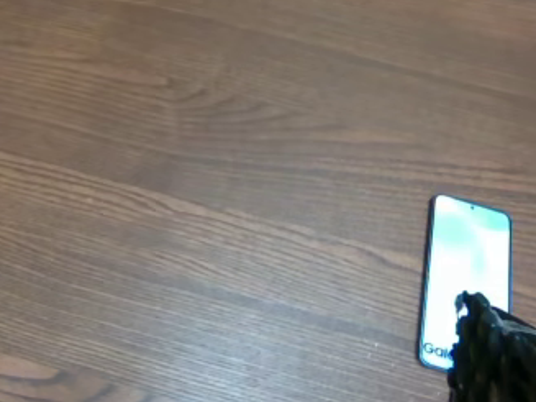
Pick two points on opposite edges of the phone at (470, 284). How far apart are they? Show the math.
Actual size ≈ 7.9 cm
Edges: (423, 281), (510, 287)
Size in the image = √((510 − 423)² + (287 − 281)²) = 87 px
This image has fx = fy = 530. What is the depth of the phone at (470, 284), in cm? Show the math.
Distance from the camera = focal length × actual size / size in the image = 530 × 7.9 / 87 = 48.1 cm
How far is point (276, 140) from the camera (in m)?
0.52
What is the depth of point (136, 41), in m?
0.56
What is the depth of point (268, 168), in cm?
50.6
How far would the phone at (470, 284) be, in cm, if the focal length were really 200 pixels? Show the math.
Distance from the camera = focal length × actual size / size in the image = 200 × 7.9 / 87 = 18.2 cm
